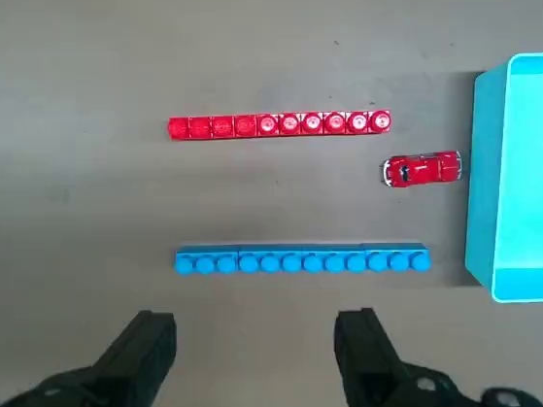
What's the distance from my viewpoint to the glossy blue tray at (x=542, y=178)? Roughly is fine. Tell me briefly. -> Maybe 22 in.
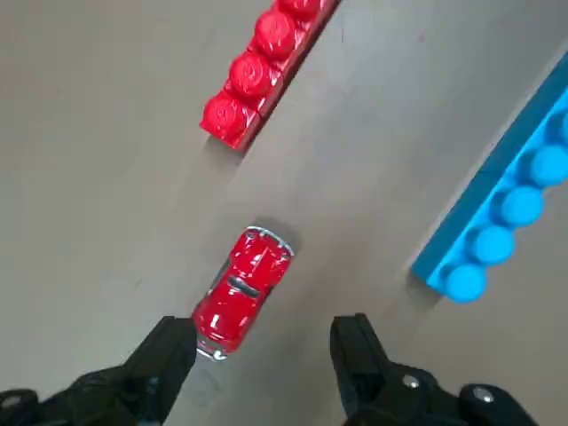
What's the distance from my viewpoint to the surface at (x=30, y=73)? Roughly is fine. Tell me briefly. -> Maybe 11 in.
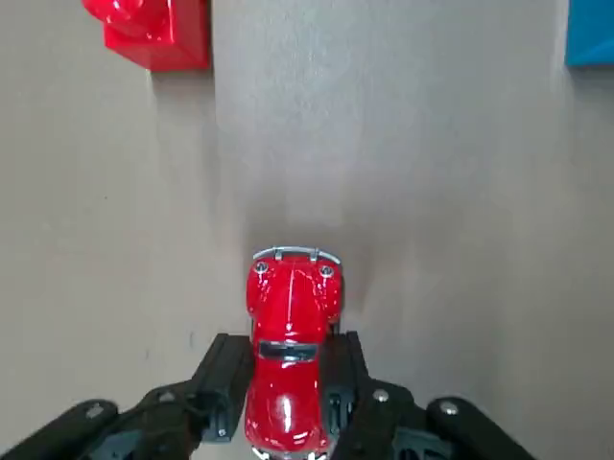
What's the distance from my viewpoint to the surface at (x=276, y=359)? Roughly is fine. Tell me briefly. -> Maybe 6 in.
